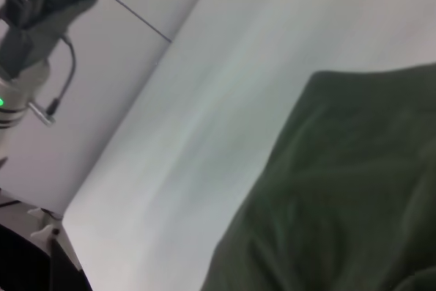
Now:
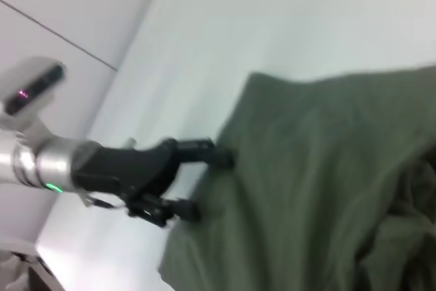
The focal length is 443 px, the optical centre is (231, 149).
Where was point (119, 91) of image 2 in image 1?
[169, 64]
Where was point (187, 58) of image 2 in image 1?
[253, 37]
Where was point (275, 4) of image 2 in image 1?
out of view
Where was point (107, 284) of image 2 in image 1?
[136, 288]
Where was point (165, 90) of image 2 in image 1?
[222, 72]
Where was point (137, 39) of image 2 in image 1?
[194, 8]
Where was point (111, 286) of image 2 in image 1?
out of view
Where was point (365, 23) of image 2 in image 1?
out of view
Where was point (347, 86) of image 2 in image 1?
out of view
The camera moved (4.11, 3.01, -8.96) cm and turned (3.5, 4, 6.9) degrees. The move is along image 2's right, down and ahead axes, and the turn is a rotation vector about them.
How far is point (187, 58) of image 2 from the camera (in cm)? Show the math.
Match in image 1: (253, 37)
Lens distortion: small
With the camera's turn undone = (253, 37) rotated by (-3.5, -4, -6.9) degrees = (210, 65)
Shift in x = 210 - 187 = 23 px
Pixels from centre = 210 - 231 = -21 px
Depth = (focal length * move right - pixels from centre * move ahead) / shift = (443 * 4.11 - (-21) * (-8.96)) / 23 = (1820.73 - 188.16) / 23 = 1632.57 / 23 = 71.0 cm
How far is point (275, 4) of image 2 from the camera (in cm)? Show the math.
Match in image 1: out of view, so can't triangulate
Depth by eye: about 54.6 cm
